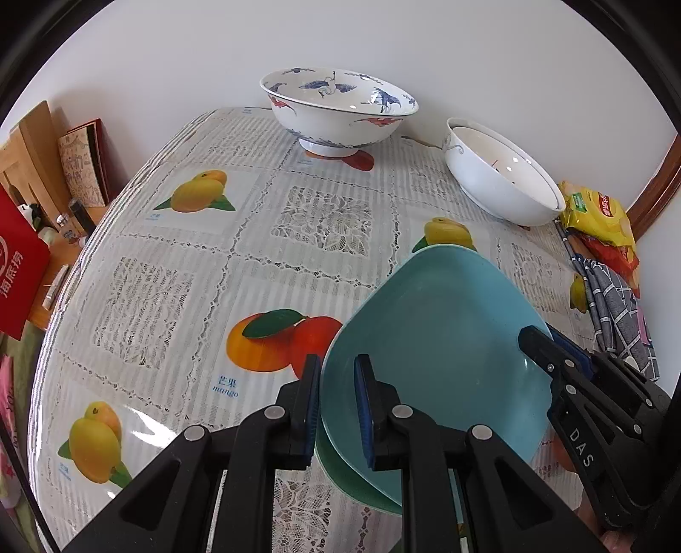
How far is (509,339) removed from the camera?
0.135 m

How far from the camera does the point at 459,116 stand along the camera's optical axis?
313 mm

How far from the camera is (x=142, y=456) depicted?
110mm

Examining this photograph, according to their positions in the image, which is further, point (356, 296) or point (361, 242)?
point (361, 242)

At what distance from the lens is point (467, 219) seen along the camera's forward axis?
0.261 m

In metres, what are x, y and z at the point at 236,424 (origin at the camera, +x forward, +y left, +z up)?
(0.136, 0.060, -0.078)

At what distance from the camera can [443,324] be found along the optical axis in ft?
0.442

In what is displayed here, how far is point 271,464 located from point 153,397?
12.4 centimetres

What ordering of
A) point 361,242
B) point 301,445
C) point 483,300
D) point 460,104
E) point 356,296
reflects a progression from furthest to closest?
point 460,104 > point 361,242 > point 356,296 > point 483,300 > point 301,445

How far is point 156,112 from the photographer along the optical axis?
31.1cm

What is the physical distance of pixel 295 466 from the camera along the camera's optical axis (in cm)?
6.4

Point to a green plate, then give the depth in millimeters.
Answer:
(341, 472), 99 millimeters

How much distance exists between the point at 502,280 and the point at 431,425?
0.103 m

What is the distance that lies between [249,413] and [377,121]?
0.852 ft

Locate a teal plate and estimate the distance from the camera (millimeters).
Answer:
(443, 340), 133 millimeters

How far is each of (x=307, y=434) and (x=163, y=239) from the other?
203mm

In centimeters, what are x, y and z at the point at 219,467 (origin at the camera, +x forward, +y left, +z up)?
(6.2, 3.6, -5.2)

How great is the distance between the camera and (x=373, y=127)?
21.2cm

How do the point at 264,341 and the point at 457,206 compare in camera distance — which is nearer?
the point at 264,341
